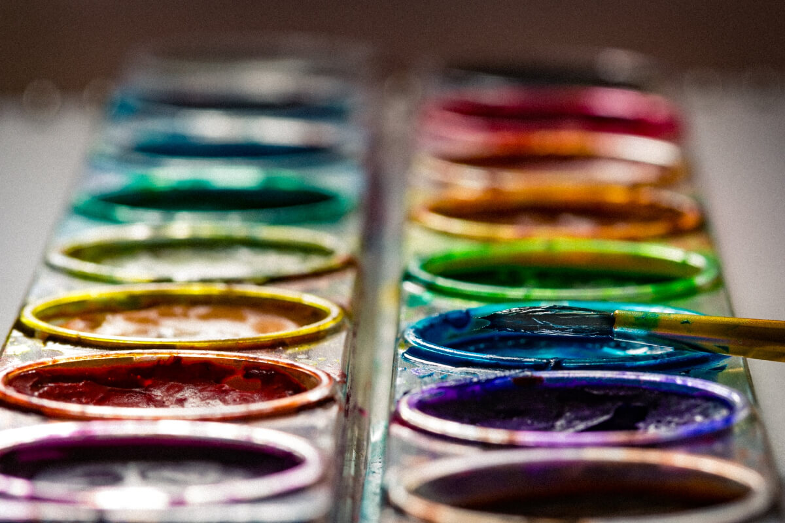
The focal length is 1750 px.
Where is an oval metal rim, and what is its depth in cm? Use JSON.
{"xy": [579, 437], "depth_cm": 13.8}
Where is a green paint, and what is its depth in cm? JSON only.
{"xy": [568, 272], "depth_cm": 18.7}
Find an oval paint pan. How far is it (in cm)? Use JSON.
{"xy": [574, 408], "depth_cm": 14.8}
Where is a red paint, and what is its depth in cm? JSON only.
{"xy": [159, 384], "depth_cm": 15.4}
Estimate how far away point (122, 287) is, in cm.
17.4
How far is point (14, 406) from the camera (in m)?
0.144
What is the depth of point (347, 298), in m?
0.172
